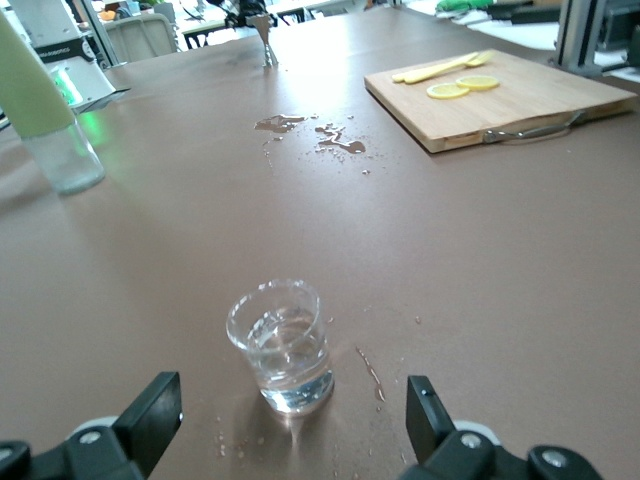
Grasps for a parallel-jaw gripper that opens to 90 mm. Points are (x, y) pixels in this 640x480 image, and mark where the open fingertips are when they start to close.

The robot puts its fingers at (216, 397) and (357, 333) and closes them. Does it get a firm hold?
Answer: Yes

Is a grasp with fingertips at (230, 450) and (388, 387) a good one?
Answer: No

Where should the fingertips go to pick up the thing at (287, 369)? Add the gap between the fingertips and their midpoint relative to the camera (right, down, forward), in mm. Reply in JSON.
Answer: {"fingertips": [[230, 393], [347, 341]], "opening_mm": 69, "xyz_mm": [-17, 68, 211]}

